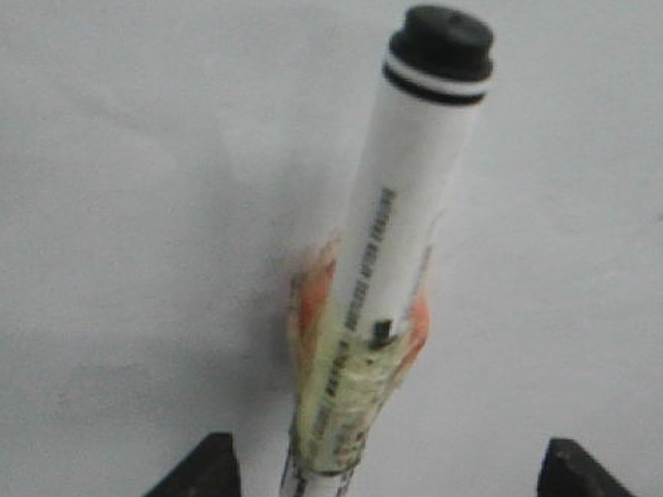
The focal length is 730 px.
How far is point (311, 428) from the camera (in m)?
0.151
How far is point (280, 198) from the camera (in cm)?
14.4
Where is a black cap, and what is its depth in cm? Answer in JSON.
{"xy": [441, 42], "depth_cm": 10.6}
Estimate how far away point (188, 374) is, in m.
0.171
